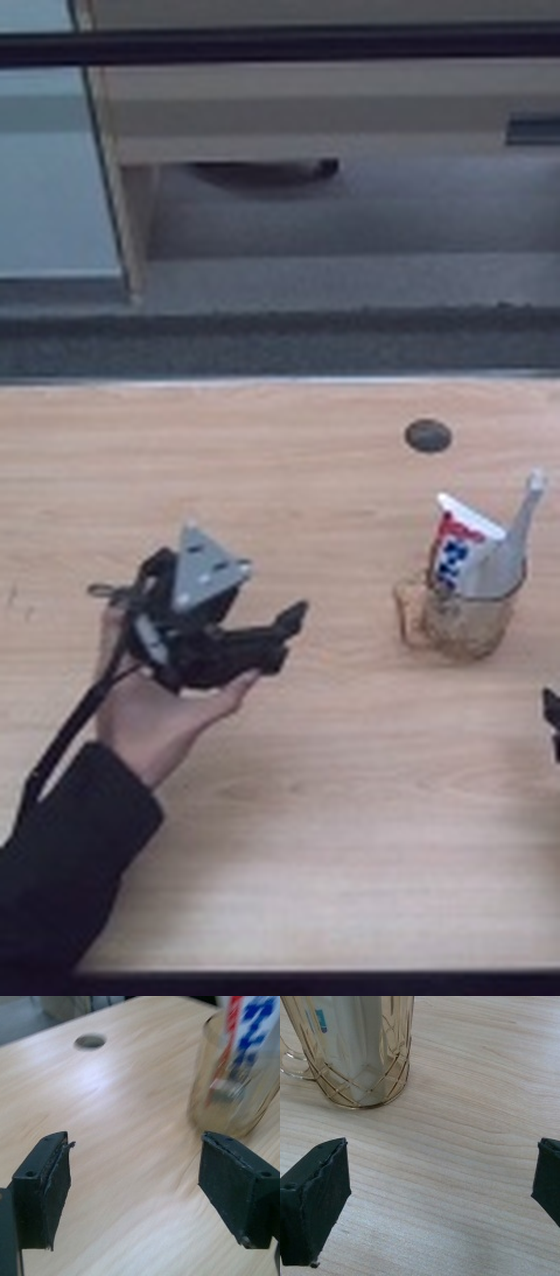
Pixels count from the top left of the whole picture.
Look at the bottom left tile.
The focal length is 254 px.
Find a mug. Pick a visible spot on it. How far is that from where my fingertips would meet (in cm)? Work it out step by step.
Where the fingertips would meet: at (130, 1152), depth ~ 11.4 cm
Mug: at (240, 1084), depth ~ 19.9 cm
Ahead = object depth - fingertip depth = 19.9 - 11.4 = 8.5 cm
Right of the fingertips ~ 9.5 cm
Down from the fingertips ~ -4.9 cm
Total distance = sqrt(ahead**2 + right**2 + down**2) = sqrt(8.5**2 + 9.5**2 + (-4.9)**2) = 13.7 cm
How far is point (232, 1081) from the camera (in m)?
0.201
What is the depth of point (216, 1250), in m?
0.186
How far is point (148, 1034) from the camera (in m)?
0.410
